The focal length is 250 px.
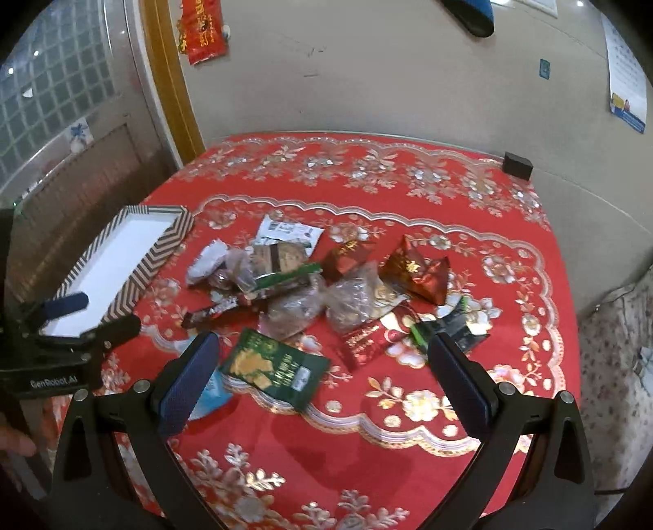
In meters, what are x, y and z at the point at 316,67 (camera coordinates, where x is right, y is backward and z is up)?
(-0.018, -0.478, 0.490)

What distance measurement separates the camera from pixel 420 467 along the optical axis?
14.2 centimetres

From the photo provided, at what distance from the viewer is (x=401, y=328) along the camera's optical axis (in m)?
0.218

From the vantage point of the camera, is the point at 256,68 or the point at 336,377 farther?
the point at 256,68

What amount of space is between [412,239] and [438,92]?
0.409m

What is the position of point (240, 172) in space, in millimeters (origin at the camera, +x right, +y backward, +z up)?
(-176, -485, 199)

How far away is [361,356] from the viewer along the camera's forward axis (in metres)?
0.211

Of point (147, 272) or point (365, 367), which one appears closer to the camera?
point (365, 367)

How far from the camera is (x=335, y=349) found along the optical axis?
224 millimetres

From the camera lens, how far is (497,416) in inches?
2.13

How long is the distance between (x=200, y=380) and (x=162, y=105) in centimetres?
89.1

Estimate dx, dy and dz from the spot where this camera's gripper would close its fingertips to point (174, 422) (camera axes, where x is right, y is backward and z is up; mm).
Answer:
(-51, 68, -16)

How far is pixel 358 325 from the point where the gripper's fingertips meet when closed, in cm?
9.7

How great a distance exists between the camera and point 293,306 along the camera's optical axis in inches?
8.80

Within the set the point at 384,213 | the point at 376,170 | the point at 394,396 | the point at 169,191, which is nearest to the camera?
the point at 394,396

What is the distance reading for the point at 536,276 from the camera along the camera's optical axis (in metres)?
0.239

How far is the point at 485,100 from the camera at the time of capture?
1.267 feet

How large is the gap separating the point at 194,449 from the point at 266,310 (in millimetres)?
164

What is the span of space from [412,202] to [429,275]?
0.552 ft

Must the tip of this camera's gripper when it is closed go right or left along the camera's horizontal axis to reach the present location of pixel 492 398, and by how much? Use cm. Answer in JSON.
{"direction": "right", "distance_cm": 5.4}

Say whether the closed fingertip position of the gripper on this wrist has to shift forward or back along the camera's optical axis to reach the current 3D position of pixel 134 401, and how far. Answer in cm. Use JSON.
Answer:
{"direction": "back", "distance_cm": 7.5}

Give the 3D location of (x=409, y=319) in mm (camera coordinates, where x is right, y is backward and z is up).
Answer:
(82, -224, -50)

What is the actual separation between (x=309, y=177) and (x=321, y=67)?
0.331m

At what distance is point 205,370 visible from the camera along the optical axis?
0.302ft

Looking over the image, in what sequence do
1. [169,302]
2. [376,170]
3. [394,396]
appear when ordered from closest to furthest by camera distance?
1. [394,396]
2. [169,302]
3. [376,170]

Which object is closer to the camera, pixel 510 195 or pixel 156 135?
pixel 510 195

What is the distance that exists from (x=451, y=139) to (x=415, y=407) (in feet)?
1.921
